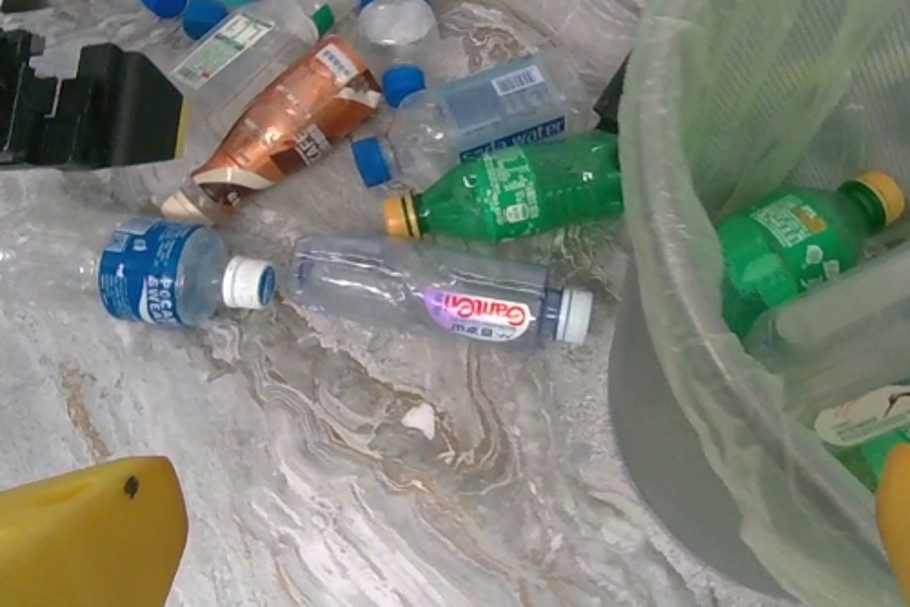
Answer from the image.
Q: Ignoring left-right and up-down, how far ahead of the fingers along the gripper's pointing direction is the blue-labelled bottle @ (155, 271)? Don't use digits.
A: two hundred eighty-three millimetres
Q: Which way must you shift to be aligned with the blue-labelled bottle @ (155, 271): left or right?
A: left
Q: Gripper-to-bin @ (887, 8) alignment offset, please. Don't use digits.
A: one hundred fifty millimetres to the right, twenty-six millimetres up
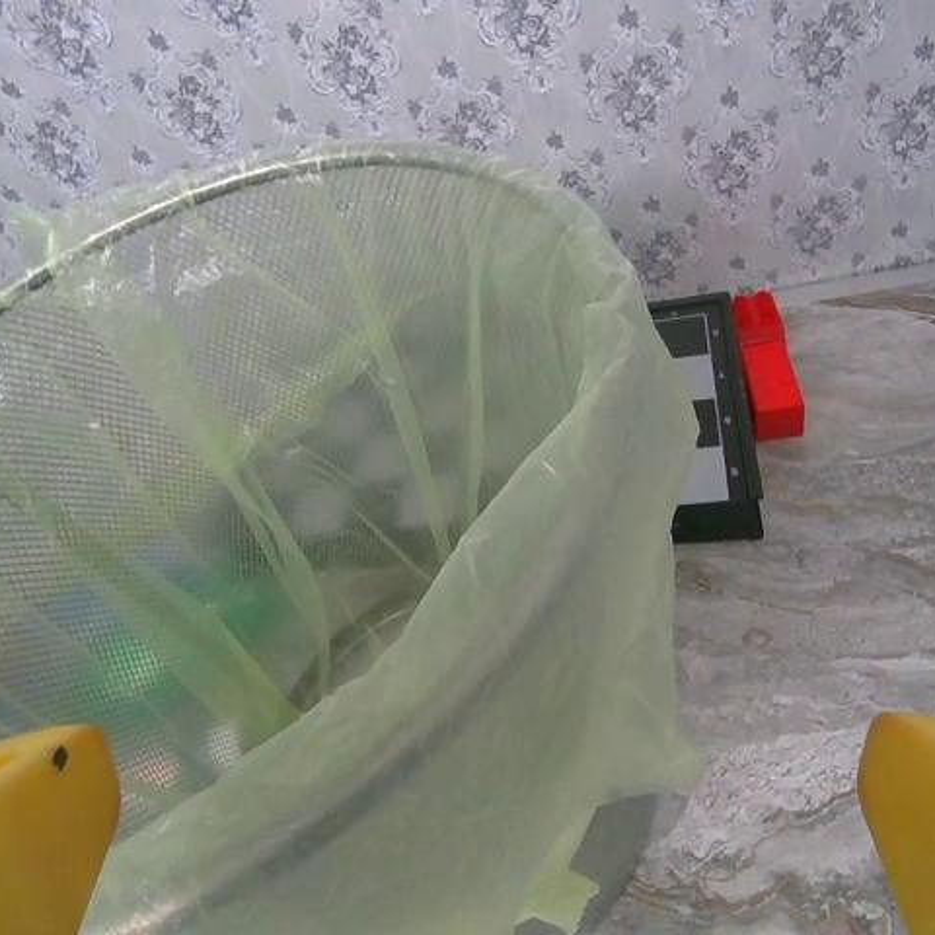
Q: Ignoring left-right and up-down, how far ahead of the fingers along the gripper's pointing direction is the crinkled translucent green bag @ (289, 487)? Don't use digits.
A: two hundred seventy-nine millimetres
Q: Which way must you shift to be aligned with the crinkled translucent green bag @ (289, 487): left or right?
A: left
